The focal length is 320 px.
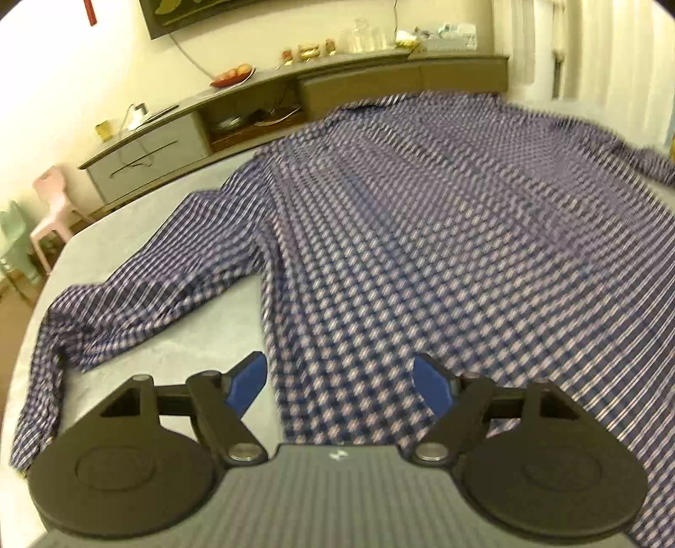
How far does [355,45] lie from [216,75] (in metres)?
0.70

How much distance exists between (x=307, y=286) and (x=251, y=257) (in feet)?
0.22

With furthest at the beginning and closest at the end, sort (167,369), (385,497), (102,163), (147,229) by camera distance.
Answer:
(102,163) > (147,229) > (167,369) > (385,497)

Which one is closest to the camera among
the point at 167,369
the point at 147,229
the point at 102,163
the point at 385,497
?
the point at 385,497

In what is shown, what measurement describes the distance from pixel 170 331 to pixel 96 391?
0.10 m

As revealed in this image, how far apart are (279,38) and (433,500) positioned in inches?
67.52

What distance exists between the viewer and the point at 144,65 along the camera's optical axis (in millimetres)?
1024

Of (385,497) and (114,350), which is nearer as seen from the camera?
(385,497)

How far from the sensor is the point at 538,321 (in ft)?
0.62

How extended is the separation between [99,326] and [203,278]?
13.2 centimetres

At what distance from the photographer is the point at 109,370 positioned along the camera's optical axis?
0.22m

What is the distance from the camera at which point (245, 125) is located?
127.0 cm

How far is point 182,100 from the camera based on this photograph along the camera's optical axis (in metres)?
1.24

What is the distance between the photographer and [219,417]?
0.239 ft

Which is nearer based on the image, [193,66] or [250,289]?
[250,289]

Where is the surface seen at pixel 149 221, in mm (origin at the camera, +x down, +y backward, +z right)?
(-92, -370, -259)

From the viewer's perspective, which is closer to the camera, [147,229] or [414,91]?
[147,229]

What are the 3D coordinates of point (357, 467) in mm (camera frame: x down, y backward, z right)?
(37, -57, 4)

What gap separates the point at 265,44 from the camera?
1168 mm

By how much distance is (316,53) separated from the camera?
1.22 metres

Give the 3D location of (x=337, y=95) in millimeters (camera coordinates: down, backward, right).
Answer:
(-835, -1178, -4)

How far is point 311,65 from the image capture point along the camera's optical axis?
1.14 meters

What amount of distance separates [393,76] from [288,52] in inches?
21.17
